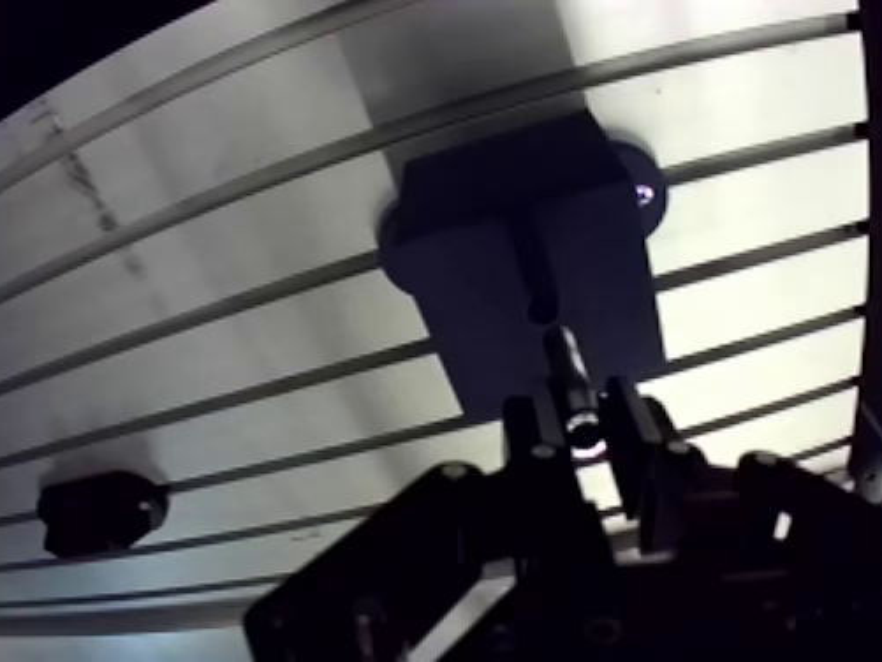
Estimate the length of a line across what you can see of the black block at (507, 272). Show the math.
True span ≈ 7.5 cm
Endpoints: (411, 297), (647, 236)
Span in the image = √((647 - 411)² + (297 - 236)²) = 244 px
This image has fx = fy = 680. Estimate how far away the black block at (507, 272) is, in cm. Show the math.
Distance from the camera = focal length × true span / span in the image = 680 × 7.5 / 244 = 20.9 cm
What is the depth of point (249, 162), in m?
0.25
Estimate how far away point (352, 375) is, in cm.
31.9
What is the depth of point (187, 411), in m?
0.34
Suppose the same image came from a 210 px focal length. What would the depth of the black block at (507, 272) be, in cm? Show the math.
Distance from the camera = focal length × true span / span in the image = 210 × 7.5 / 244 = 6.5 cm
